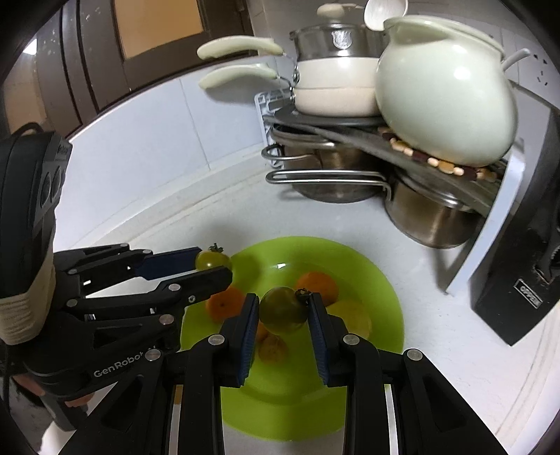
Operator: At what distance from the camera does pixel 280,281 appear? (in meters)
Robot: 0.241 m.
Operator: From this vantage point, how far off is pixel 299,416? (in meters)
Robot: Looks like 0.132 m.
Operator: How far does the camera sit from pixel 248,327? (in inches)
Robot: It's roughly 3.5 in from the lens.
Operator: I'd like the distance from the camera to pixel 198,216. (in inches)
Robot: Estimated at 14.7 in.
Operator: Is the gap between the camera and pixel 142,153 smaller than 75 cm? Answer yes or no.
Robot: Yes.
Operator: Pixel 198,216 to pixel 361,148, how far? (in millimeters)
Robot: Looks like 296 mm.
